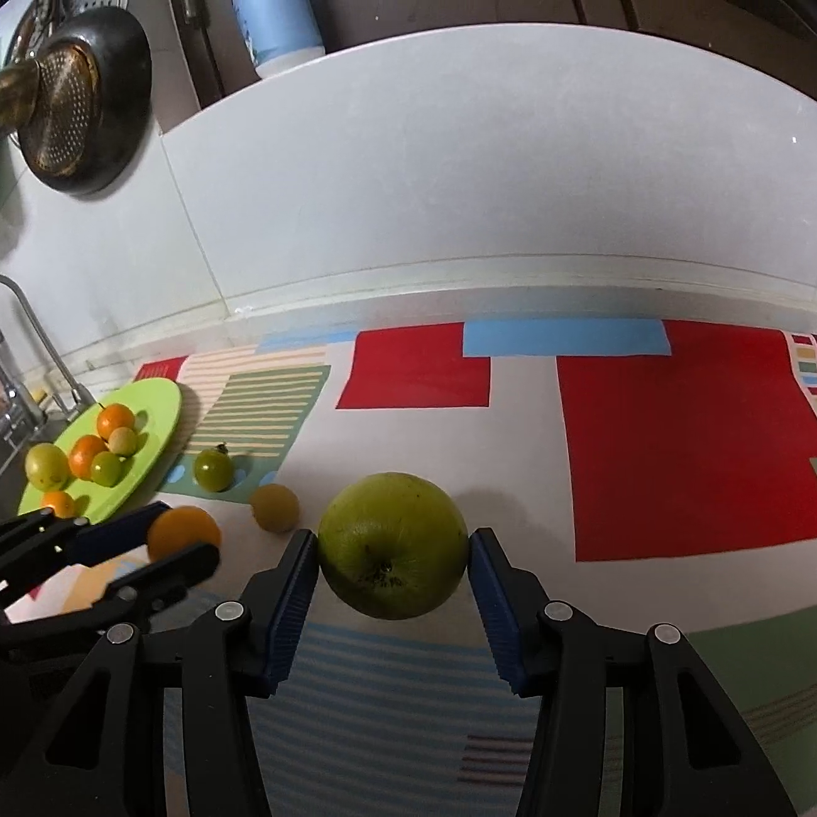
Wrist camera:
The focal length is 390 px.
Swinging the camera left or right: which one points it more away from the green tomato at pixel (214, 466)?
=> right
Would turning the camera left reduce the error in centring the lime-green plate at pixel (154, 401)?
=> yes
